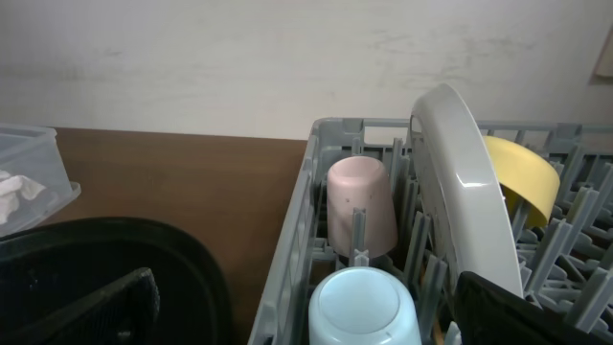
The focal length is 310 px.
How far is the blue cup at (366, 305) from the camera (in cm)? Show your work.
Real span ≈ 5.5 cm
Edge pixels: (309, 305), (414, 305)
Span in pixels = 414 - 309 = 105 px
Depth = focal length · real span / span in pixels = 310 · 5.5 / 105 = 16.2 cm
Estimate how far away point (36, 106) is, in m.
0.737
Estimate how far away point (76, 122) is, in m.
0.735
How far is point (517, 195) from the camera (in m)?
0.289
